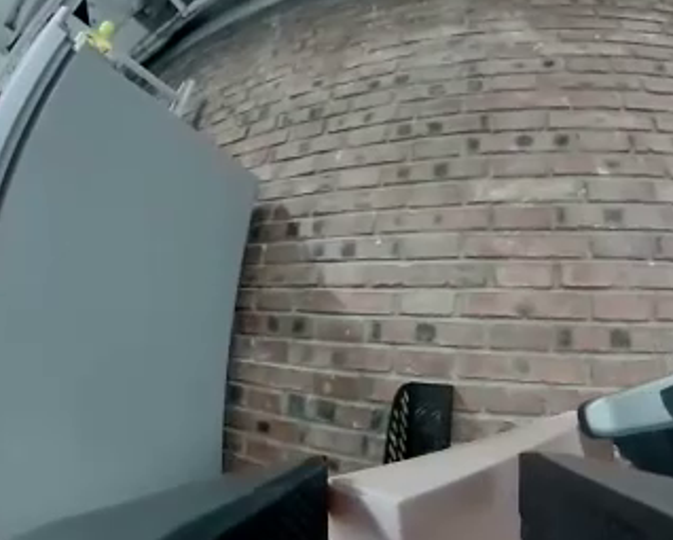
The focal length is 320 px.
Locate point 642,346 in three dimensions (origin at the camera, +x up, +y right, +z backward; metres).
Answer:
(-0.124, 0.518, -0.378)

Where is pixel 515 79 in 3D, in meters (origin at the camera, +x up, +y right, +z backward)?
(0.468, 0.395, -0.627)

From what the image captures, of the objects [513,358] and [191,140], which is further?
[191,140]

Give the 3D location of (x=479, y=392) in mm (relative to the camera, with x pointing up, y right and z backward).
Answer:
(-221, 249, -503)

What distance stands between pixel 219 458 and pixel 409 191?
72.9cm

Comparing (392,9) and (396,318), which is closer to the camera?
(396,318)

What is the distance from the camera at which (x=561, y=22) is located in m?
0.606

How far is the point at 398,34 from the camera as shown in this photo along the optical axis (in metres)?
0.838

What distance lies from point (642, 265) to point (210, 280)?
2.798 feet

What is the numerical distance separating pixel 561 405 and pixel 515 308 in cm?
19.6

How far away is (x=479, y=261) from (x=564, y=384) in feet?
0.912

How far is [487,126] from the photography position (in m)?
0.629

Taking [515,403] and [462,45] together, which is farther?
[462,45]

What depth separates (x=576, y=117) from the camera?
534mm

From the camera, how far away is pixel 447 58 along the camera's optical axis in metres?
0.733

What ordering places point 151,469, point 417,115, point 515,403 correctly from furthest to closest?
point 417,115 → point 151,469 → point 515,403

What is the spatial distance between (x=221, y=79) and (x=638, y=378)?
5.257 feet

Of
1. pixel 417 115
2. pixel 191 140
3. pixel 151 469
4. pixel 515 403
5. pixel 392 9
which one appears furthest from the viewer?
pixel 392 9

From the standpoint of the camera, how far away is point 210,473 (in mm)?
628

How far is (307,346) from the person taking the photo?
2.299 ft

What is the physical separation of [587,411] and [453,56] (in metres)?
0.886

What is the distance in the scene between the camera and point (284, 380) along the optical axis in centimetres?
70.9

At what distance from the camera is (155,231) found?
0.575m
